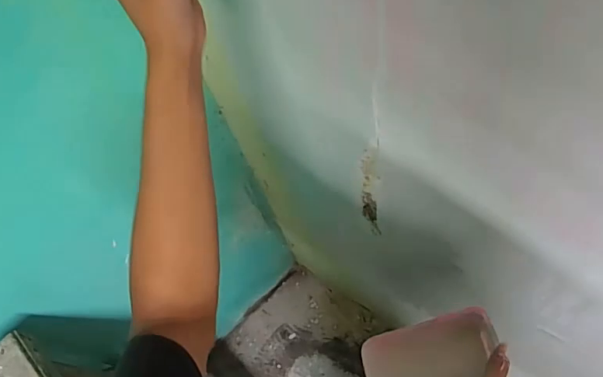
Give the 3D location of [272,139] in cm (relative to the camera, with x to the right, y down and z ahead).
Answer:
(-5.6, -9.4, 91.2)

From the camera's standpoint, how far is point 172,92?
376mm

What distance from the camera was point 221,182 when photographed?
1.068 m

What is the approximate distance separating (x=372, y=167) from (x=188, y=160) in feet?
1.281

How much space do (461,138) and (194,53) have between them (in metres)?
0.317

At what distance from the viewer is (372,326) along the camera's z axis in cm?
157.9

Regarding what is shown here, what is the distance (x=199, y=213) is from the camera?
16.12 inches

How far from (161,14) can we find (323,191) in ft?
2.069

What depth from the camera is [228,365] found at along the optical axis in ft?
5.317

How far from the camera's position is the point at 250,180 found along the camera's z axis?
3.700 ft

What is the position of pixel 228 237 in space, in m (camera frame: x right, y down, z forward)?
(-0.185, 0.127, 1.211)

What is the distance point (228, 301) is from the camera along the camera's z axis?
1428 millimetres

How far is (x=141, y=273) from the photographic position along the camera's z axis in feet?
1.318

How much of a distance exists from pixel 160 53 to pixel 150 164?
0.094m

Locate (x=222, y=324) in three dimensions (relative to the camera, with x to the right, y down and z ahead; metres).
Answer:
(-0.251, 0.452, 1.523)

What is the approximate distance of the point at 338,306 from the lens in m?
1.659
